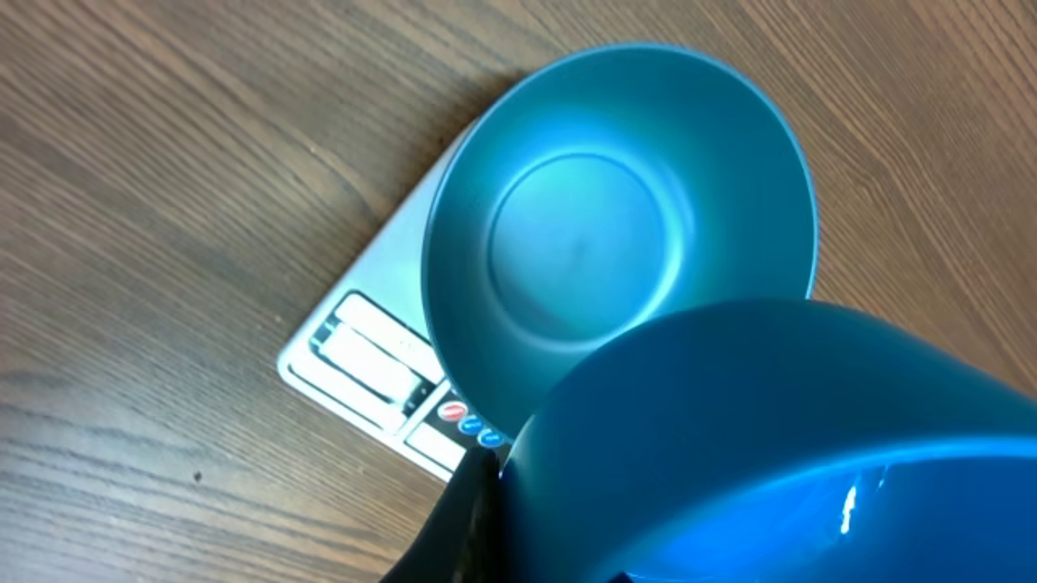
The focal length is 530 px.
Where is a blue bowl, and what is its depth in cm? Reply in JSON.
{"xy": [624, 212], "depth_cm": 26.4}
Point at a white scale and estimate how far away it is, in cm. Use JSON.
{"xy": [358, 363], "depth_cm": 26.7}
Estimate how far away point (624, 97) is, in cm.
22.2
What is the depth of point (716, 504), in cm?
5.7
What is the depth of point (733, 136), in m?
0.221
